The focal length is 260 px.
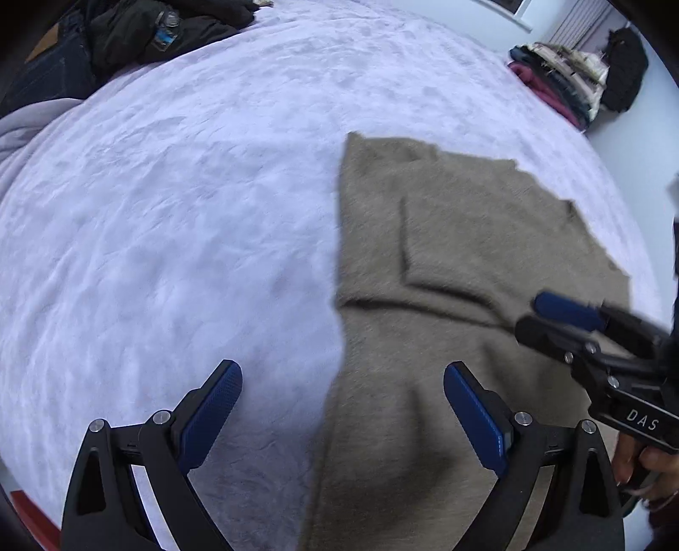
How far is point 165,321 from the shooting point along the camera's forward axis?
0.135 meters

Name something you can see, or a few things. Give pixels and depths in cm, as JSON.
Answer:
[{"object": "lilac bedspread", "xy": [170, 212], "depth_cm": 16.1}, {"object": "taupe sweater", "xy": [467, 263], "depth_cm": 17.2}]

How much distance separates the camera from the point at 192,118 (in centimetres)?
19.9

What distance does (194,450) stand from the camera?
0.062 meters

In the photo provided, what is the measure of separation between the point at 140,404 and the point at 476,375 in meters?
0.211

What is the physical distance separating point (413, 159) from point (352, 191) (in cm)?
8.6

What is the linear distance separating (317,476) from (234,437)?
0.051 m

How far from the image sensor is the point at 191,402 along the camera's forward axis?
0.075 meters

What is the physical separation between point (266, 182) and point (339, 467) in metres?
0.198

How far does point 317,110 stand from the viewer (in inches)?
8.76

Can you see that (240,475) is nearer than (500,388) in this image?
Yes

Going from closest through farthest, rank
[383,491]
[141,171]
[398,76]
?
[383,491] → [141,171] → [398,76]

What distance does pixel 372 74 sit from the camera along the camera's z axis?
10.69 inches

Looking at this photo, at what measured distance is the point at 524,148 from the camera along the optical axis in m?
0.266

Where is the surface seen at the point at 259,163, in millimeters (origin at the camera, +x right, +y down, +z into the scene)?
(-66, -102, 189)

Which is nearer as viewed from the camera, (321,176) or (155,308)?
(155,308)

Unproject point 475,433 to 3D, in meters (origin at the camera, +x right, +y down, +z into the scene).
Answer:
(0.049, 0.054, 0.076)

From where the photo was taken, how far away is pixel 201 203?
168 mm
